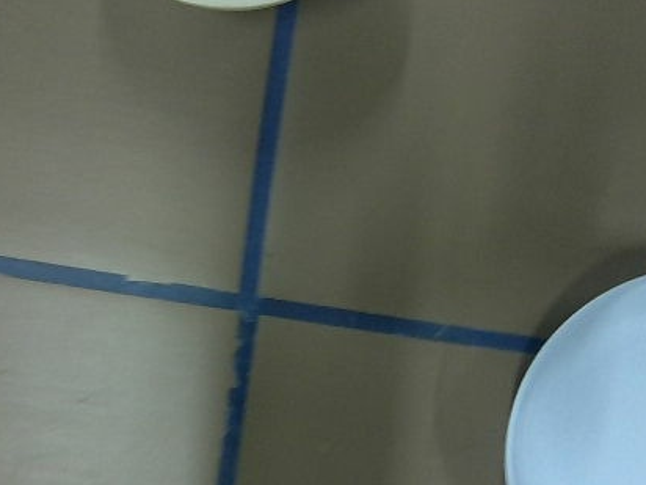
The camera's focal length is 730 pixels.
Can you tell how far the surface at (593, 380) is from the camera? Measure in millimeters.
424 millimetres
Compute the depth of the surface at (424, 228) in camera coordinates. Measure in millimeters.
419 millimetres
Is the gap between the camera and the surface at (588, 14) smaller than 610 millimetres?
yep
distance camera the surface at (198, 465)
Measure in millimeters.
432 millimetres
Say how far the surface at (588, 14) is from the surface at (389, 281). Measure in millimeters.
186 millimetres
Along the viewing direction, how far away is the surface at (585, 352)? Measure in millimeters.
419 millimetres
